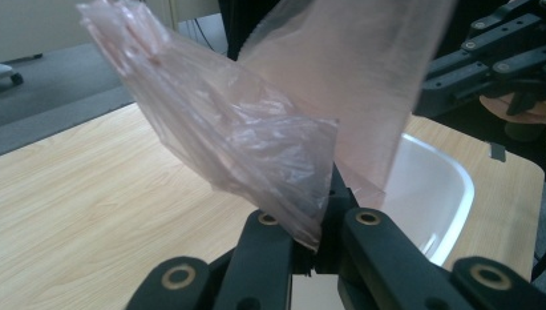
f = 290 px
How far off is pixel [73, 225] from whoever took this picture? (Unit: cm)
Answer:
31.8 cm
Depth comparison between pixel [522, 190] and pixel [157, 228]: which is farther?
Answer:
pixel [522, 190]
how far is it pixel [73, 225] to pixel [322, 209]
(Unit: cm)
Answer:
34.3 cm
